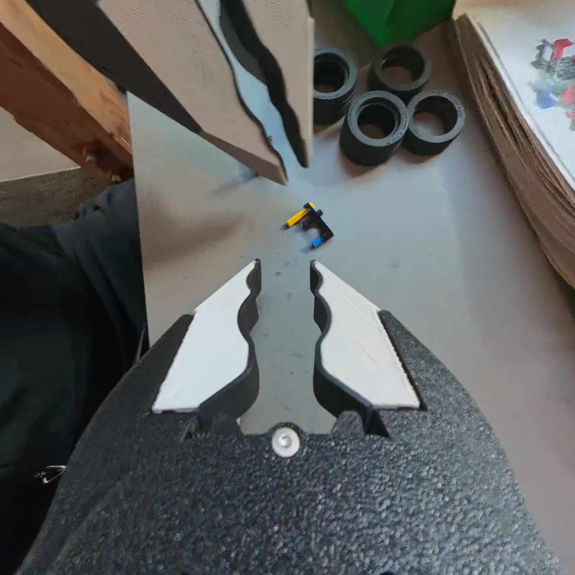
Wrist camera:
From where this photo was taken, how far away is the counter at (435, 280)?
around 17.4cm
Determine whether pixel (183, 335) is positioned farther from the camera than pixel (481, 408).
no
am i right that pixel (161, 553) is further from camera than pixel (311, 235)
no
Which has the lower depth value, pixel (497, 78) or pixel (314, 262)?
pixel (314, 262)
Straight-line distance, the counter at (435, 280) to pixel (489, 494)?
around 15.0cm
What distance separates pixel (489, 494) from the camera?
around 4.7cm
Pixel (314, 262) to pixel (311, 235), how far?
around 4.5cm
